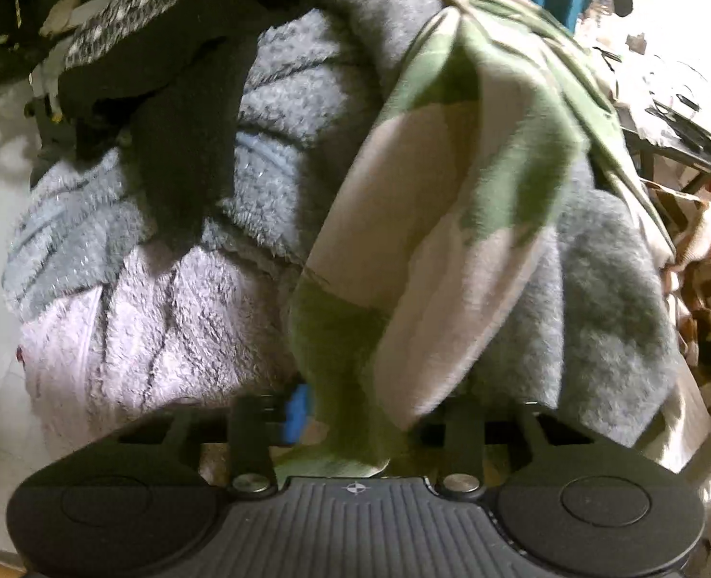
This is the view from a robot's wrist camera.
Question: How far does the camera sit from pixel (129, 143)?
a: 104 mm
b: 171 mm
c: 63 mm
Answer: b

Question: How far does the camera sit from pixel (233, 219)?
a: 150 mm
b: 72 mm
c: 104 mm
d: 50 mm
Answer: a

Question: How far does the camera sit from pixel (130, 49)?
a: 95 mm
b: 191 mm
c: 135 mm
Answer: c

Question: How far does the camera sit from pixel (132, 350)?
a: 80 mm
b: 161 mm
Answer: b

